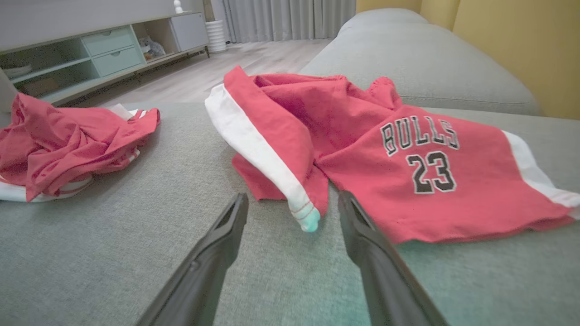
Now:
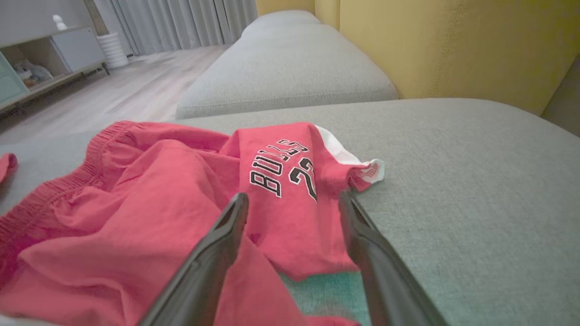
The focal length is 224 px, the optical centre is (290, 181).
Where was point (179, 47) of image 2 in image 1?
[272, 38]
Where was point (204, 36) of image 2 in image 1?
[297, 30]
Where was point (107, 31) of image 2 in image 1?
[213, 18]
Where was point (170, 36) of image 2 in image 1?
[266, 28]
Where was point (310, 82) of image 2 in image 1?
[434, 82]
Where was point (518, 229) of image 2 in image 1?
out of view
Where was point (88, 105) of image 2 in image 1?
[190, 82]
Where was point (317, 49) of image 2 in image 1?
[437, 48]
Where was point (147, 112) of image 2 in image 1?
hidden
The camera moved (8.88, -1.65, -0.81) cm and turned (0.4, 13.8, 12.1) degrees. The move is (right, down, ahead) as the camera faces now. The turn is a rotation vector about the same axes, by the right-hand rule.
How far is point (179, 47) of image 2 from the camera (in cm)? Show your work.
Same point in image 1: (272, 38)
Lens distortion: small
Without the rotation = (272, 38) rotated by (-0.4, -13.8, -12.1) degrees = (184, 44)
Shift in x = 184 - 179 = 5 px, too small to triangulate
Depth ≈ 309.9 cm
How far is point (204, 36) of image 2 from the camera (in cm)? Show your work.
Same point in image 1: (297, 30)
Lens distortion: small
Without the rotation = (297, 30) rotated by (-0.4, -13.8, -12.1) degrees = (210, 34)
Shift in x = 210 - 204 = 6 px, too small to triangulate
Depth ≈ 303.6 cm
